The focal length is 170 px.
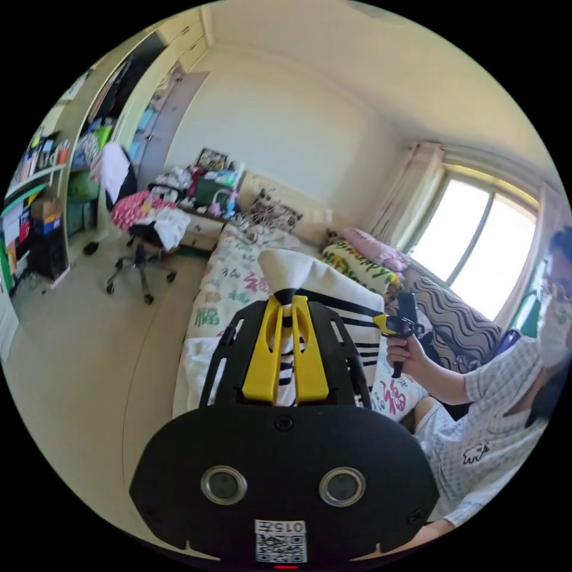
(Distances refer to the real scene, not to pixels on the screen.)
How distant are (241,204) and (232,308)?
5.178 ft

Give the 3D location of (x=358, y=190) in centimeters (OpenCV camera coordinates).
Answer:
(101.8, -146.5, 205.4)

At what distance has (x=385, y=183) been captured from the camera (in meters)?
2.007

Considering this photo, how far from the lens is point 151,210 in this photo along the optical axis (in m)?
0.831

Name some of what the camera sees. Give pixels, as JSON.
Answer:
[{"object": "office chair", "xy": [140, 238]}, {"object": "window", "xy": [476, 256]}]

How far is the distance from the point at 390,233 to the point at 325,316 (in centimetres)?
234.7

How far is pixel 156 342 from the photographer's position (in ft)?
2.495

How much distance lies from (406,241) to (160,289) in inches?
107.96

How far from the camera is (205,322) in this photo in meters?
0.555

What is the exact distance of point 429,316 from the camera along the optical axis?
1177 mm

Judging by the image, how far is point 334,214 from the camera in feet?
7.145

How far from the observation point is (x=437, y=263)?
1.543 m

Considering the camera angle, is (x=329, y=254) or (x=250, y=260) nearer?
(x=250, y=260)

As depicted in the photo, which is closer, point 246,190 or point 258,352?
point 258,352

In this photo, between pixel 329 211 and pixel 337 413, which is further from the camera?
pixel 329 211

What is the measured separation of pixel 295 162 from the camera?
1.693 metres

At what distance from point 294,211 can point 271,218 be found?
1.183 ft

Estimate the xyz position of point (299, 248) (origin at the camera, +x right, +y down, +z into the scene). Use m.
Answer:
(0.117, -0.489, 1.837)
